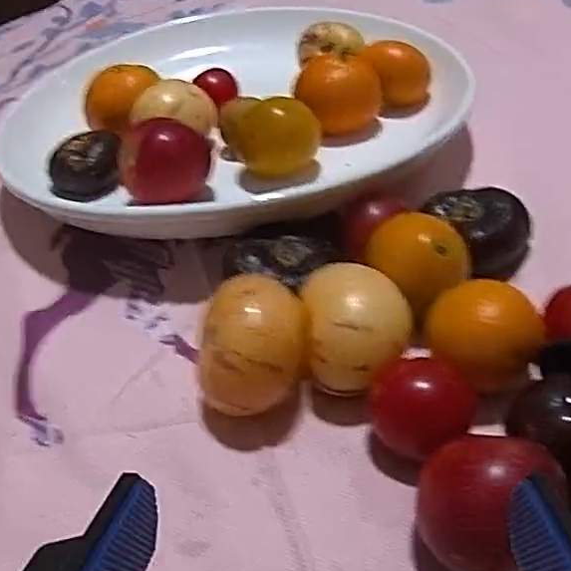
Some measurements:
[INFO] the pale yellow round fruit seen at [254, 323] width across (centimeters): 3.2
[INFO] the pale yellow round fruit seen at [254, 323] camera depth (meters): 0.176
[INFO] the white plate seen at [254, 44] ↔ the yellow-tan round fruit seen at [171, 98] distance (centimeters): 14.6
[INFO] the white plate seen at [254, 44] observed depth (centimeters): 38.8
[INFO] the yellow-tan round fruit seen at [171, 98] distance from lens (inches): 10.7
